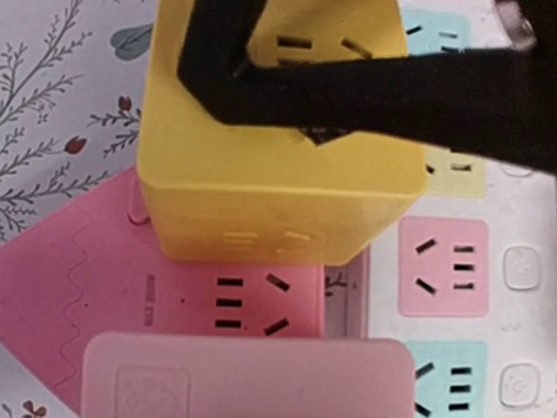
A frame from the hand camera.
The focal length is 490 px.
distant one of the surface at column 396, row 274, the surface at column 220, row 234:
The surface at column 396, row 274
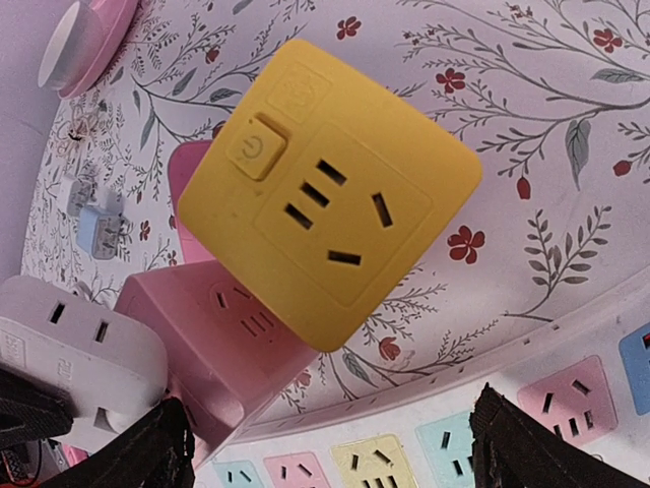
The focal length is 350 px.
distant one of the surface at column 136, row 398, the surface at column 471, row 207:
The surface at column 471, row 207
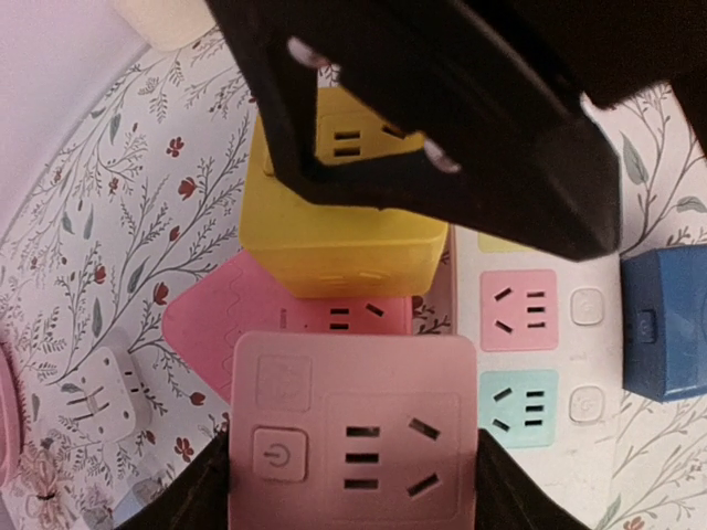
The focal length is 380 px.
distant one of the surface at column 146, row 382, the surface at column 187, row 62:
The surface at column 187, row 62
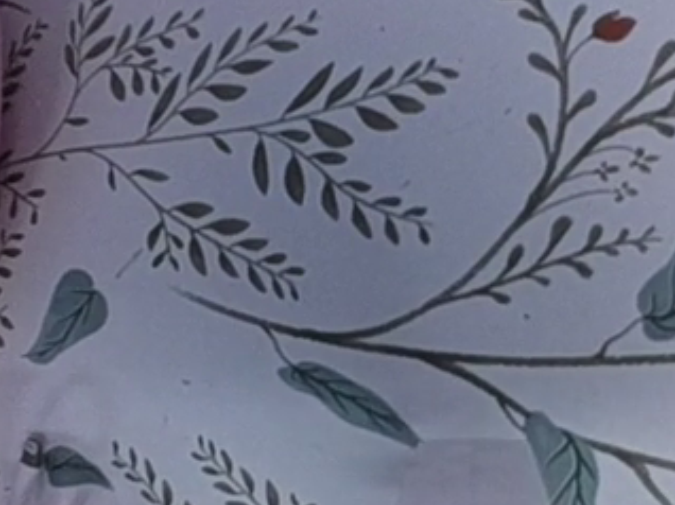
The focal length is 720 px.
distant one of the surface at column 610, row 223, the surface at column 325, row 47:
The surface at column 325, row 47
